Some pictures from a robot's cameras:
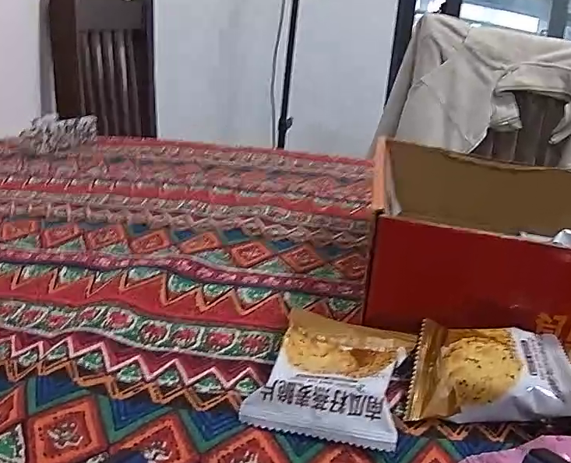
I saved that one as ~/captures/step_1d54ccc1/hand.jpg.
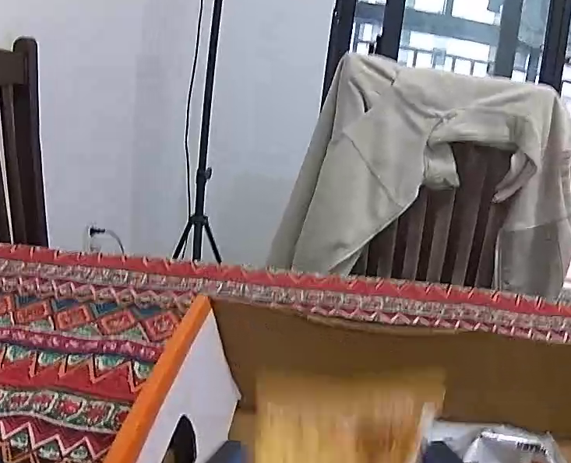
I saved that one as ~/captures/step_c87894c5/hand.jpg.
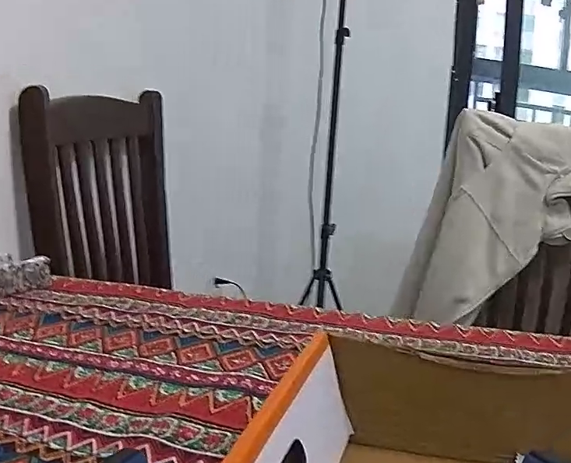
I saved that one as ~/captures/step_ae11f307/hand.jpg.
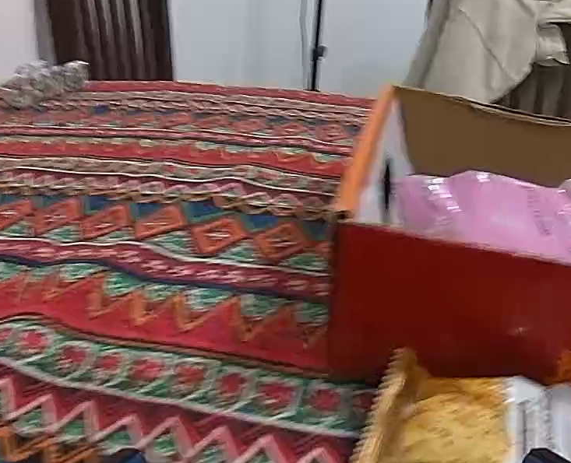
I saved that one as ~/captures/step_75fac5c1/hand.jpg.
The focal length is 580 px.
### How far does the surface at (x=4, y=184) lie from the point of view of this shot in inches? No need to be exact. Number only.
15

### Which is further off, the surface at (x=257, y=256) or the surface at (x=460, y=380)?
surface at (x=257, y=256)

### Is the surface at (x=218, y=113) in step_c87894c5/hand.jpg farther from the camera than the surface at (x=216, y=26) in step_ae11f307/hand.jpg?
Yes.

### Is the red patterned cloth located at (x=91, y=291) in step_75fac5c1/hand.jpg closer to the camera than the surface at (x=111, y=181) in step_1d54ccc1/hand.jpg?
Yes.

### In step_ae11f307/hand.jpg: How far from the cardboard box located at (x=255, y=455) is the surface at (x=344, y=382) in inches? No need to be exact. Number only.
5

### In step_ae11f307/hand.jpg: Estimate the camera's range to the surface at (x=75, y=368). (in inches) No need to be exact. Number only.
16

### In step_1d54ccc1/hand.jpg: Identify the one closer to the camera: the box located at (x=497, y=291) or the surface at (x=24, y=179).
box located at (x=497, y=291)

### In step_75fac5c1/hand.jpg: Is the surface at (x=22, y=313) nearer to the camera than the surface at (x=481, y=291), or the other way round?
surface at (x=481, y=291)

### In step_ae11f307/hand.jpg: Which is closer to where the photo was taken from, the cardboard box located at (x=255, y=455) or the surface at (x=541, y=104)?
cardboard box located at (x=255, y=455)

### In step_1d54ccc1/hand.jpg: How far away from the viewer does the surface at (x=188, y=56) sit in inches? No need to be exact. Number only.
61

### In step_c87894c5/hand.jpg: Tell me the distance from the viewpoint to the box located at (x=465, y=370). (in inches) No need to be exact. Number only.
12

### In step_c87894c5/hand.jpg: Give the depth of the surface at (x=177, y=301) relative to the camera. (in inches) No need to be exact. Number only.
18

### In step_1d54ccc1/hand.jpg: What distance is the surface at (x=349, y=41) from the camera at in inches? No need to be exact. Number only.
72

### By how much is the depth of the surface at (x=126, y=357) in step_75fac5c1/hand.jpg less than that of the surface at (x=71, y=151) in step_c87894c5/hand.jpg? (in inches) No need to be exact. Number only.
42

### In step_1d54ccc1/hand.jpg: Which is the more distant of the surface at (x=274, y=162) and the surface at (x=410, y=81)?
surface at (x=410, y=81)

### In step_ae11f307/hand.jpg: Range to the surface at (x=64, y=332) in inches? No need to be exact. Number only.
19

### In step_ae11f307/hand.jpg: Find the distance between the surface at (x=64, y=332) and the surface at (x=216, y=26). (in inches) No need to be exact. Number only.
42

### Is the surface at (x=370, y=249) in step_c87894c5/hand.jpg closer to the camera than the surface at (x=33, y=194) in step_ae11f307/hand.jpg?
No.

